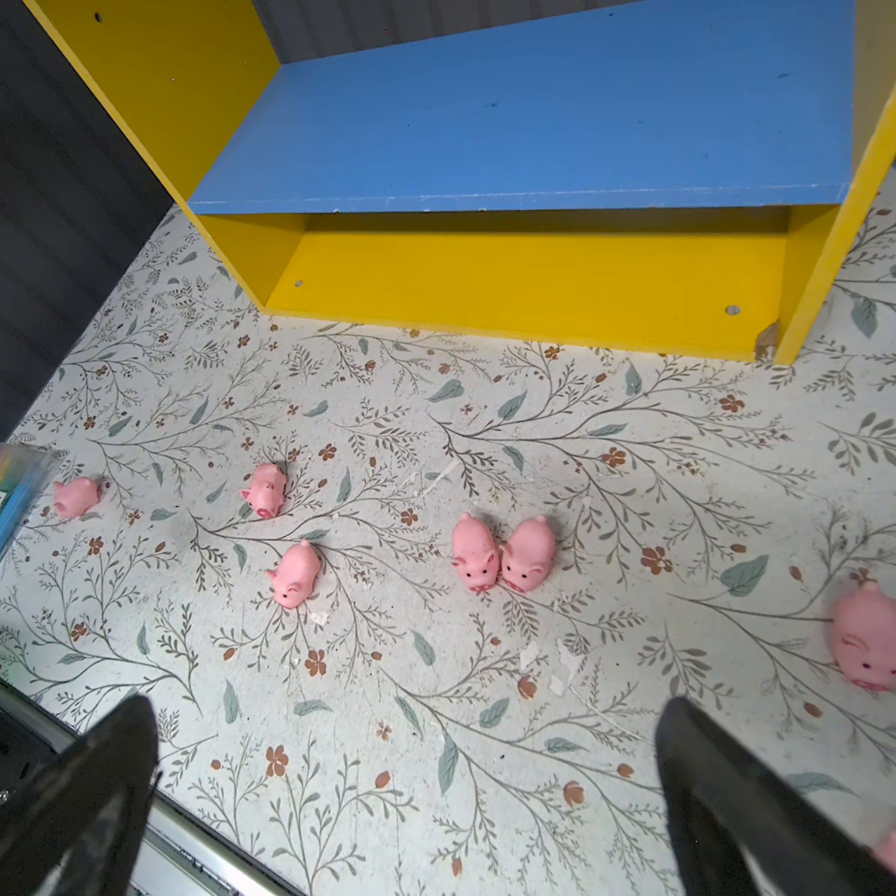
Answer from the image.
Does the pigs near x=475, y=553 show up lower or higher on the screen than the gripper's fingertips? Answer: The pigs near x=475, y=553 is higher in the image.
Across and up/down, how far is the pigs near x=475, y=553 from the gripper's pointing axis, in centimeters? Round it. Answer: You'd move 5 cm right and 14 cm down.
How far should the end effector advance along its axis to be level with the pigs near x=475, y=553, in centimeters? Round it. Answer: Approximately 21 cm.
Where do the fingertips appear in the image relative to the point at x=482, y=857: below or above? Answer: The fingertips appear above the point at x=482, y=857 in the image.
